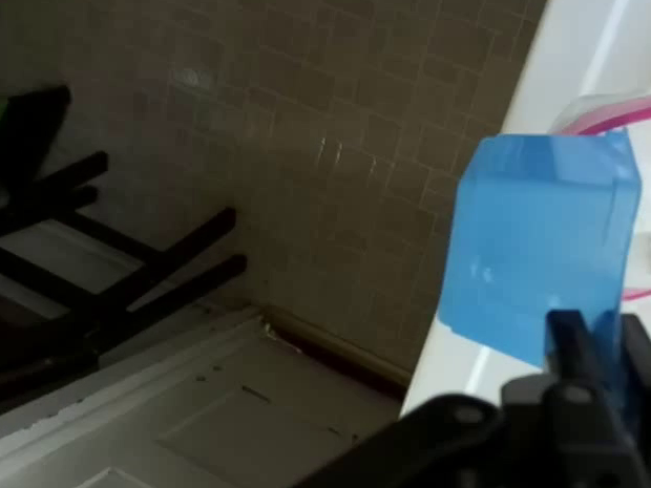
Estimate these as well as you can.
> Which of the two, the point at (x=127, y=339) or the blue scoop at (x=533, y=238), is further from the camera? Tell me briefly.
Looks like the point at (x=127, y=339).
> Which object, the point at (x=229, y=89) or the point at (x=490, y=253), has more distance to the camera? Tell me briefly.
I think the point at (x=229, y=89).
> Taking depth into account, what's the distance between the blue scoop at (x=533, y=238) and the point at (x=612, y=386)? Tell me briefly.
It's about 0.04 metres.
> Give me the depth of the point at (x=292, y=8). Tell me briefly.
Somewhere near 1.47 metres.
